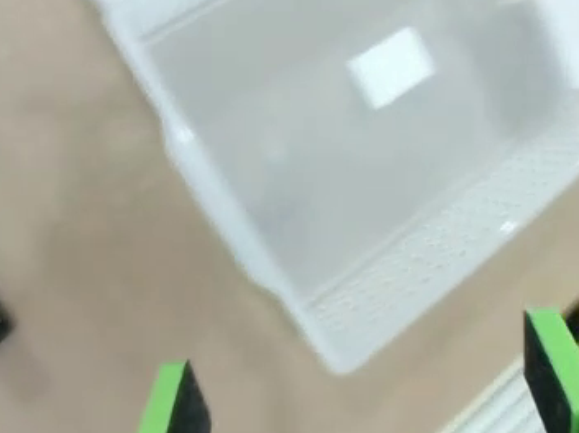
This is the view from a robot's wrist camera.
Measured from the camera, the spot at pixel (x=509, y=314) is 16.4 inches away.
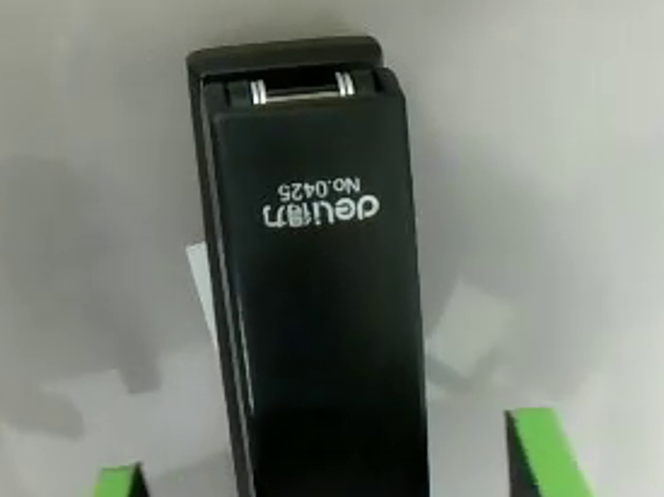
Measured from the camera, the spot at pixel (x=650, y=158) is 6.8 inches away.
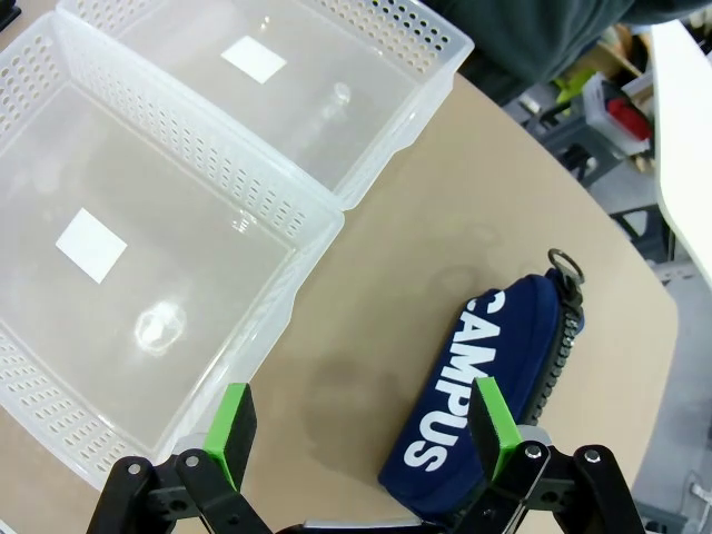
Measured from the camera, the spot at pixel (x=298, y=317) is 11.4 inches away.
